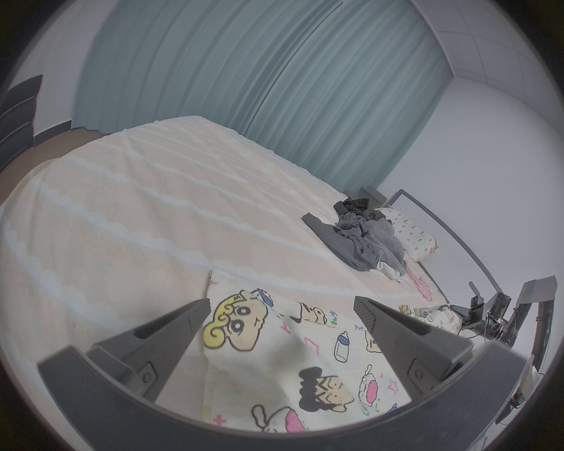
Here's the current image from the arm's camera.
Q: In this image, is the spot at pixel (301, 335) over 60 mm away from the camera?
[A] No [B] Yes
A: B
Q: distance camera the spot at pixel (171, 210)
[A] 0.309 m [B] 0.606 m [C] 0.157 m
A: C
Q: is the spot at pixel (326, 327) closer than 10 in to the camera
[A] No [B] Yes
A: B
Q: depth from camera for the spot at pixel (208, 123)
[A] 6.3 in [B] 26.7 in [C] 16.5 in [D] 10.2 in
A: B
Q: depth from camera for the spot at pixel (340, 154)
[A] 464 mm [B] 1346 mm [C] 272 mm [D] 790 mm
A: B
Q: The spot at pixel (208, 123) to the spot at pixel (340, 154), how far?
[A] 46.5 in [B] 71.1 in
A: A
